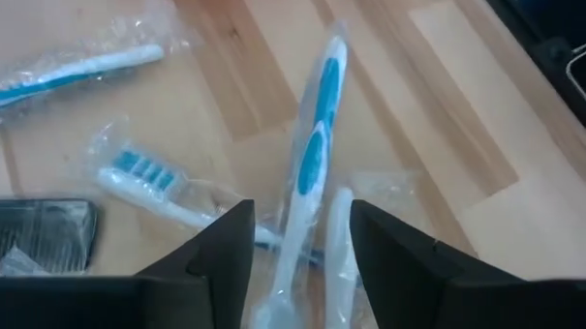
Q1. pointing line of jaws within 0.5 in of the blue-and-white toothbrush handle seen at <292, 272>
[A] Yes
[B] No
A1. [B]

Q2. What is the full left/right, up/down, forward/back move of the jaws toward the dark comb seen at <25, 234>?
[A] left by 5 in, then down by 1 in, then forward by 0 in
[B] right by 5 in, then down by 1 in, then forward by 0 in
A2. [A]

